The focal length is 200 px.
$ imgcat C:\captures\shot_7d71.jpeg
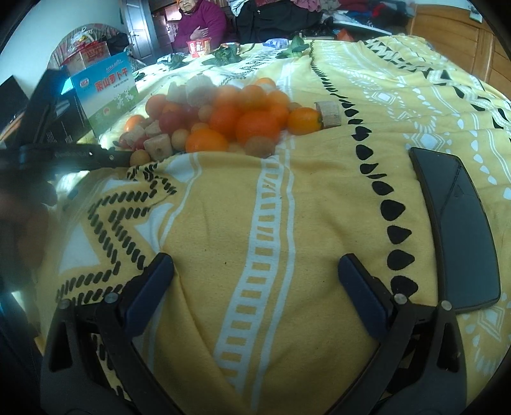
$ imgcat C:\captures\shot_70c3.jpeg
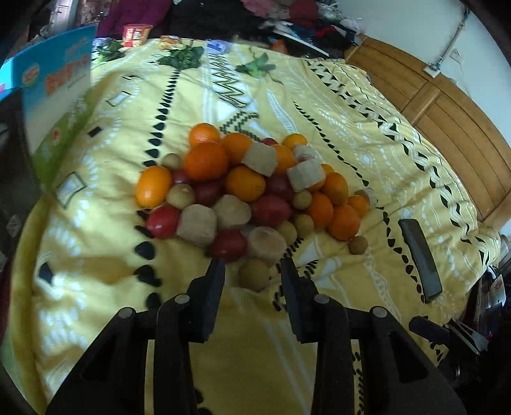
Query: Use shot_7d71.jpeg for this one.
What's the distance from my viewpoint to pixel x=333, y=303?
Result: The depth is 82 mm.
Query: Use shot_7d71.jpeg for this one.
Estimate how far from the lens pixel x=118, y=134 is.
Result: 247 mm or so.
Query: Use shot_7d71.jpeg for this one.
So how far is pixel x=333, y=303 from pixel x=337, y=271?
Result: Somewhere around 18 mm.
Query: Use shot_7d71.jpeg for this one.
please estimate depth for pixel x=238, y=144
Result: 180 mm from the camera.
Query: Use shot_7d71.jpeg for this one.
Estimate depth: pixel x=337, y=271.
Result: 93 mm from the camera.
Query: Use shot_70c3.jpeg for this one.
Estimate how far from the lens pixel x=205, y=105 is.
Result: Approximately 275 mm.
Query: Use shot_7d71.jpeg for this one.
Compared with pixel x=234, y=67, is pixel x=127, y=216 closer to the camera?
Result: yes
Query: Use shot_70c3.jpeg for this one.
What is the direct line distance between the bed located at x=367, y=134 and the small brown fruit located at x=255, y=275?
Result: Approximately 531 mm.
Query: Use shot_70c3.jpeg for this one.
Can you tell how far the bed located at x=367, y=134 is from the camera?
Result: Roughly 465 mm.
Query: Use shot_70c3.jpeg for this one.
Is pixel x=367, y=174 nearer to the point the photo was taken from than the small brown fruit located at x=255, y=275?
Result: no
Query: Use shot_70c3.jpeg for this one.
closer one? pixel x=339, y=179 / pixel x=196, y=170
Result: Pixel x=196, y=170 is closer to the camera.
